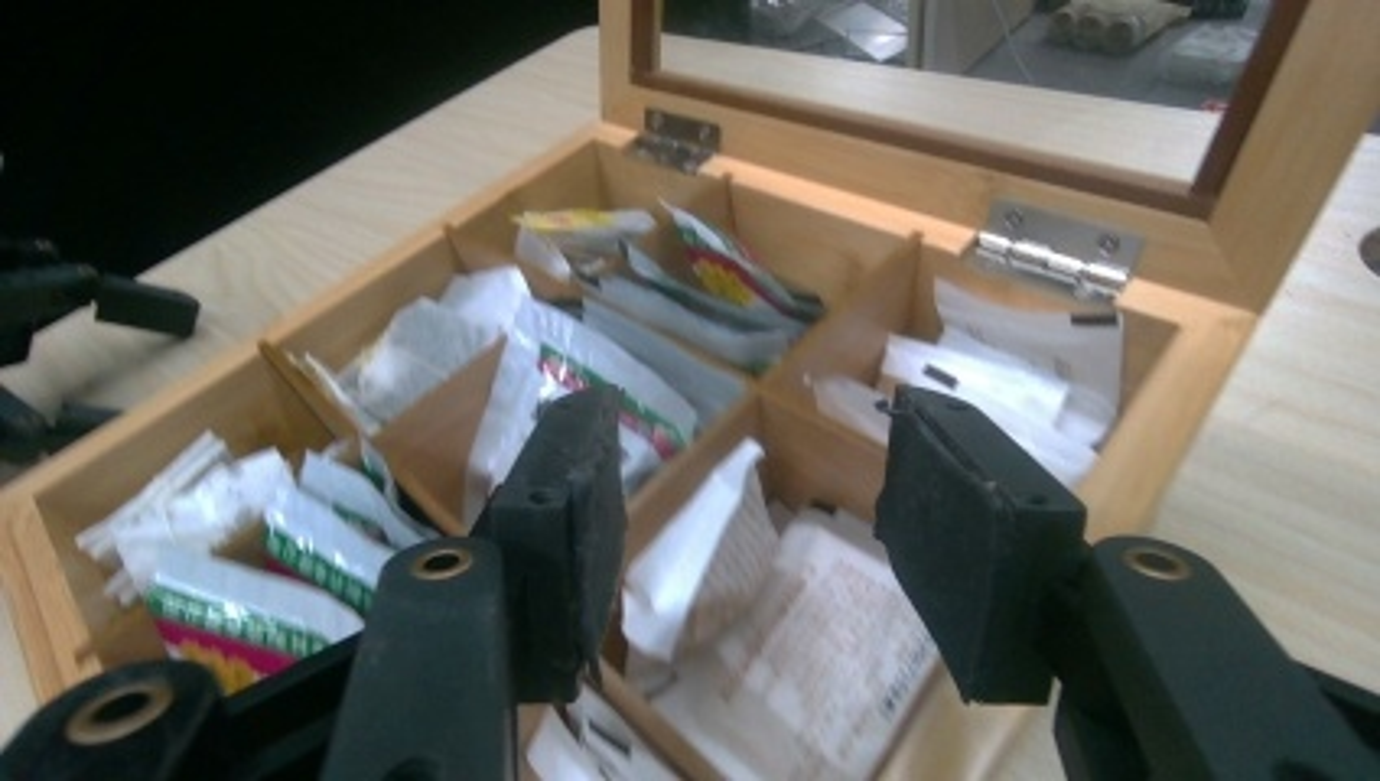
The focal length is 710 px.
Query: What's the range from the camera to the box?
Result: approximately 21.2 cm
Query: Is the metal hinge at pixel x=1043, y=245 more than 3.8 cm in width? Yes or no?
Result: no
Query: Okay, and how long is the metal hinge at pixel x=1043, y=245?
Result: approximately 3.6 cm
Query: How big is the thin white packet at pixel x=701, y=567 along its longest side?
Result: approximately 4.0 cm
